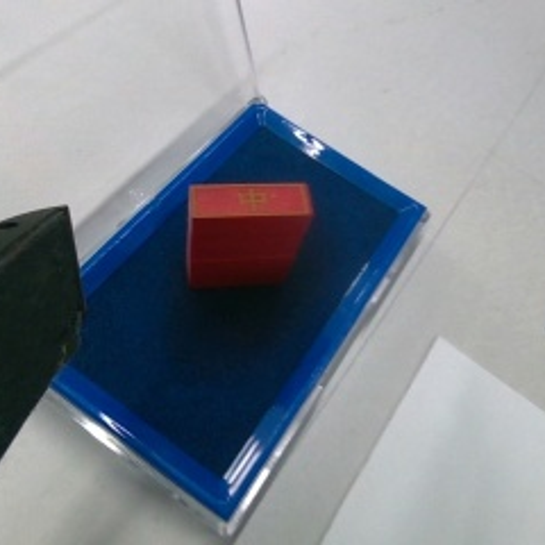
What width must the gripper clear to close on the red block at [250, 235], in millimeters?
The width across the red block at [250, 235] works out to 33 mm.
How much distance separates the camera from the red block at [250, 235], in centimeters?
The depth of the red block at [250, 235] is 13.7 cm.
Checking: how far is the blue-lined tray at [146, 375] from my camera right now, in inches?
In camera coordinates, the blue-lined tray at [146, 375] has a depth of 5.8 in.
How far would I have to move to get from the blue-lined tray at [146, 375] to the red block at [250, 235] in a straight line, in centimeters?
Going straight from the blue-lined tray at [146, 375] to the red block at [250, 235] covers 5.3 cm.
